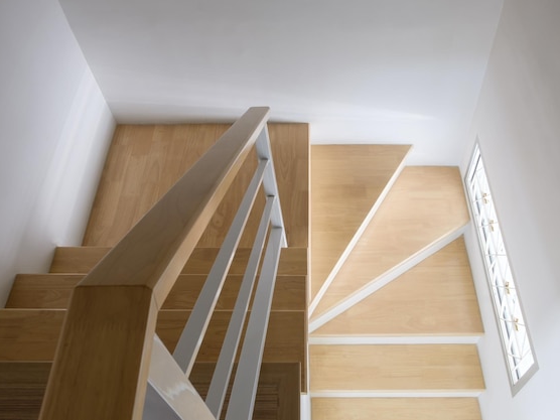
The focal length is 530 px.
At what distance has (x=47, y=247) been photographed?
2.99 m

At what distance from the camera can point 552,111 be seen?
220cm

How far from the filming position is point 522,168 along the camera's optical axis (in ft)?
8.49

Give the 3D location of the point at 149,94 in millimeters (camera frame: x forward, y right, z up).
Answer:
(3560, -868, 771)

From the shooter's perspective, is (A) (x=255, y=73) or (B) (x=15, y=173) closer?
(B) (x=15, y=173)

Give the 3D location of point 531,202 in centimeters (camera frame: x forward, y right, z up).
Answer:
(248, 118, 3)

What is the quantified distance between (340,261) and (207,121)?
4.54 ft

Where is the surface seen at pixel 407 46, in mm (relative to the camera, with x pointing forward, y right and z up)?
(3122, 751, 961)

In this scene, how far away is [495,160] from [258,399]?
227 centimetres

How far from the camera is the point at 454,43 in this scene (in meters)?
3.08

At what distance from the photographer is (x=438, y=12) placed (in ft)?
9.58

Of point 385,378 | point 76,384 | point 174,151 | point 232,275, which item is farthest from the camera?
point 174,151

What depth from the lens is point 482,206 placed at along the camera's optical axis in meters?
3.47

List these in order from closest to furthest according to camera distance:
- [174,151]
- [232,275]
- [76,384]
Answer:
[76,384]
[232,275]
[174,151]

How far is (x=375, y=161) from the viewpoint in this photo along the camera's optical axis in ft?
12.7

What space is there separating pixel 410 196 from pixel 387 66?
105 cm

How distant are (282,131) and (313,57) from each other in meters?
0.67

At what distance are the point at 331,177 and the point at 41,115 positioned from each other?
193cm

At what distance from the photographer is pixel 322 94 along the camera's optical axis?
3.50 meters

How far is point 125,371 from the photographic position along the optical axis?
45 centimetres

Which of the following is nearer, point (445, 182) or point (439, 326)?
point (439, 326)

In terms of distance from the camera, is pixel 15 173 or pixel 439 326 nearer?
pixel 15 173

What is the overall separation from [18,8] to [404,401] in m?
3.03
